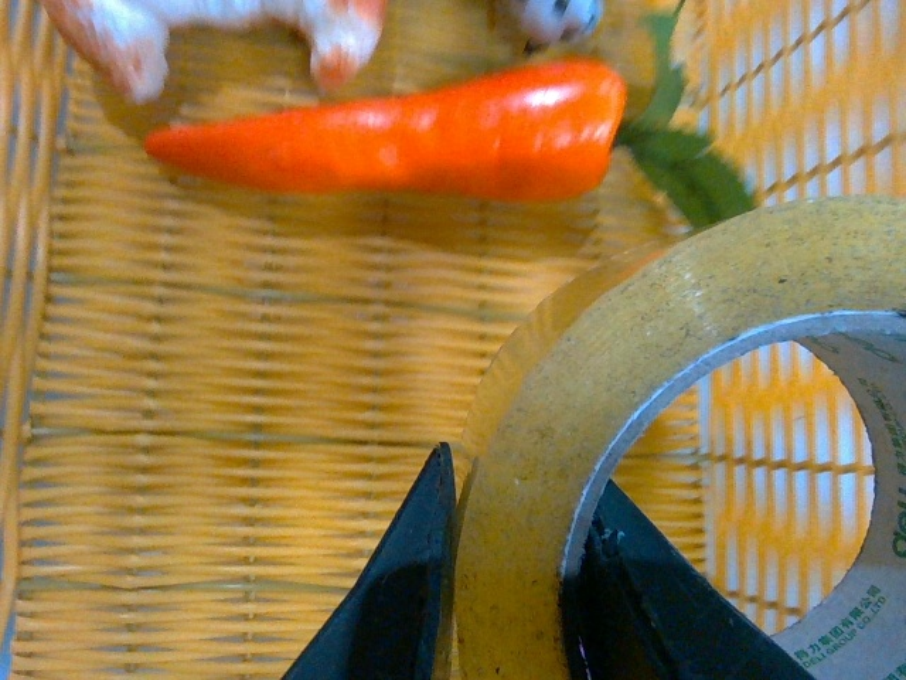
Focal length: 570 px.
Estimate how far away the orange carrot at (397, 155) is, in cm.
16.9
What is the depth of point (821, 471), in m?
0.164
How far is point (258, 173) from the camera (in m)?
0.165
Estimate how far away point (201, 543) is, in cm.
16.8
